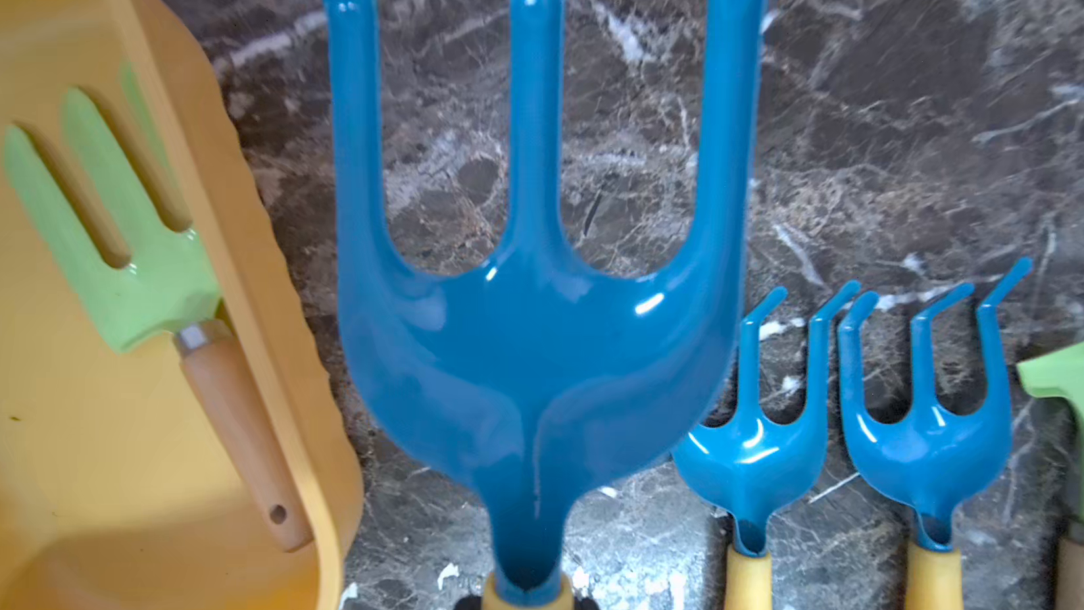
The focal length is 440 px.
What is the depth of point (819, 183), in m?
0.188
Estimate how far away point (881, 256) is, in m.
0.194
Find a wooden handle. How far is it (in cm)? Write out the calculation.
Position in the image: (214, 365)
Endpoints: (198, 324), (287, 550)
Apparent span = sqrt((287 - 198)^2 + (550 - 324)^2) = 243 px
True span: about 8.6 cm
Distance from the camera = focal length * true span / apparent span = 440 * 8.6 / 243 = 15.6 cm
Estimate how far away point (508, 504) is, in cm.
7.7
